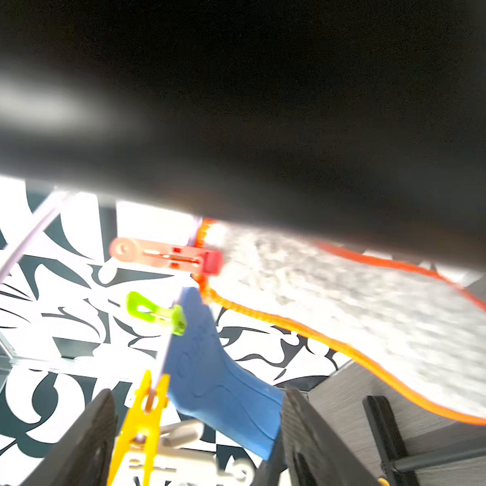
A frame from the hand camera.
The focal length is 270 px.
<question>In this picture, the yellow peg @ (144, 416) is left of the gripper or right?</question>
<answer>left</answer>
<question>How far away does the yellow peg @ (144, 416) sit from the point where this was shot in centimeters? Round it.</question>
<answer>10 cm</answer>
